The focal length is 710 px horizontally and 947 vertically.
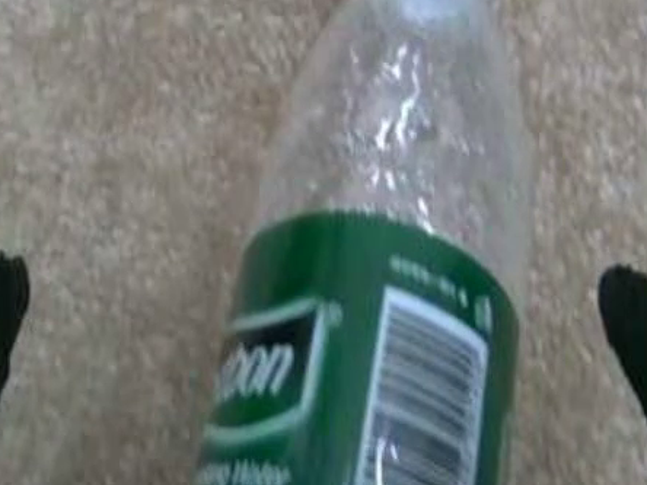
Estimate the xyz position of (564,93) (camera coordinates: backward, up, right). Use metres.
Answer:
(-0.211, 0.032, 0.068)

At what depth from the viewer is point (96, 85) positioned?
198 millimetres

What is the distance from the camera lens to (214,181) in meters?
0.192

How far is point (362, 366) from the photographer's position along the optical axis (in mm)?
117

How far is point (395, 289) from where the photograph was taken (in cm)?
12.2

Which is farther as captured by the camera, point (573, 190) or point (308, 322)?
point (573, 190)

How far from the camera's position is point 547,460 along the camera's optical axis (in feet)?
0.585

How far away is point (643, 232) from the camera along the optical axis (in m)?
0.200

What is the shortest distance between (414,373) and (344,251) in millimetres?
21

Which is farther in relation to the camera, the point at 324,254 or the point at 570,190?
the point at 570,190

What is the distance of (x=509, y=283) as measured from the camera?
0.137 meters

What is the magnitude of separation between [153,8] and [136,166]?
39mm

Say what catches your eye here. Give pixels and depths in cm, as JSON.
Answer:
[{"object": "bottle", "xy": [385, 342], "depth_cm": 11.8}]

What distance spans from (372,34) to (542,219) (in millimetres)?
67

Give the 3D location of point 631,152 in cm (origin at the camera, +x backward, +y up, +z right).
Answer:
(-20.7, 1.9, 8.5)

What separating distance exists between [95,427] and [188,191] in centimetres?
5.3

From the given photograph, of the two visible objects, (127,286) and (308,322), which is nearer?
(308,322)

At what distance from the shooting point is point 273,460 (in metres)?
0.113
